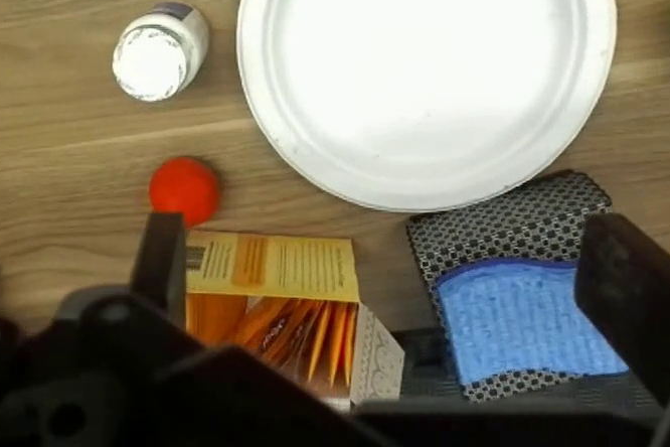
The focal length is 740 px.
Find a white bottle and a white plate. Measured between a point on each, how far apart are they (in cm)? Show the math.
White bottle: at (159, 53), depth: about 38.4 cm
White plate: at (428, 10), depth: about 44.6 cm
Gap in the image plane: about 15.8 cm
Depth gap = 44.6 - 38.4 = 6.2 cm
Total distance = sqrt(gap in the image plane^2 + depth gap^2) = sqrt(15.8^2 + 6.2^2) = 17.0 cm
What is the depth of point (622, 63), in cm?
44.9
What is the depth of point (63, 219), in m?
0.513
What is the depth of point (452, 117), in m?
0.464
